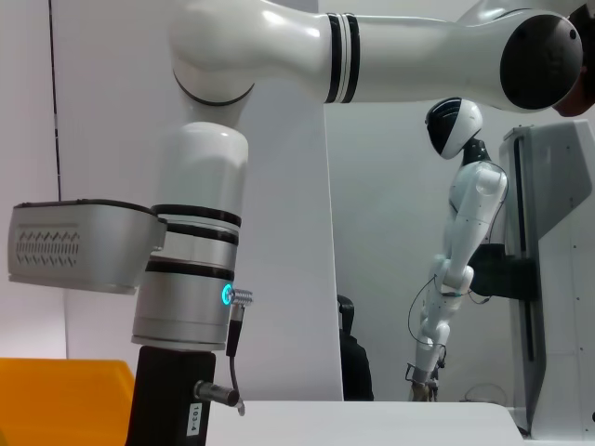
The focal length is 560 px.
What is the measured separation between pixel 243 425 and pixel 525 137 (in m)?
1.735

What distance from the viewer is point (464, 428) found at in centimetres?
61.0

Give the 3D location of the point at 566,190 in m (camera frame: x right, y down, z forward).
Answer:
(0.919, -0.115, 1.909)

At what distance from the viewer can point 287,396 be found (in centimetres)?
79.5

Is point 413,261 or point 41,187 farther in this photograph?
point 413,261

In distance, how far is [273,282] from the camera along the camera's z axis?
801 millimetres

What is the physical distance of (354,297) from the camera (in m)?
2.612

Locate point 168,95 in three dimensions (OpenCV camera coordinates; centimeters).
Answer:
(-17.7, -18.9, 82.3)

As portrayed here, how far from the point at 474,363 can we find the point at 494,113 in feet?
3.665

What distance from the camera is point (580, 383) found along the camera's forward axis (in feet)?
6.014

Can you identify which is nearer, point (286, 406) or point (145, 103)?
point (286, 406)

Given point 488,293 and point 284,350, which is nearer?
point 284,350

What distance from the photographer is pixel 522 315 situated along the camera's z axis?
6.395 ft

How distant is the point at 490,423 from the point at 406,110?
212.4cm

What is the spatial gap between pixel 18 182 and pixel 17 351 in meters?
0.220

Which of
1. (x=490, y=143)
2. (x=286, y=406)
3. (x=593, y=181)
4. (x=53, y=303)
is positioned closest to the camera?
(x=286, y=406)

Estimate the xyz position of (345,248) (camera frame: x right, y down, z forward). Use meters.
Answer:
(0.252, 0.107, 2.620)

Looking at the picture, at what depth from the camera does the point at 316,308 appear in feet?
2.601

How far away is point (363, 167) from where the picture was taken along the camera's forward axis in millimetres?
2618

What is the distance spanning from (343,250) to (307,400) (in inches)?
72.72

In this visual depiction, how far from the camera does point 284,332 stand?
797 mm

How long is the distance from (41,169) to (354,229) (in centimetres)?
192.5

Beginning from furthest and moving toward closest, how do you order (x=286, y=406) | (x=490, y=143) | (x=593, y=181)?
1. (x=490, y=143)
2. (x=593, y=181)
3. (x=286, y=406)
